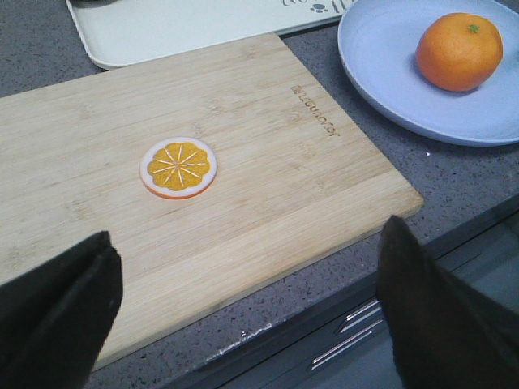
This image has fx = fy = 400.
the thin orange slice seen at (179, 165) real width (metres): 0.06
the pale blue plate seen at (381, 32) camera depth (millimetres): 450
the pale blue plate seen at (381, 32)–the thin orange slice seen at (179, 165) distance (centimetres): 29
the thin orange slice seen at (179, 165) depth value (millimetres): 303
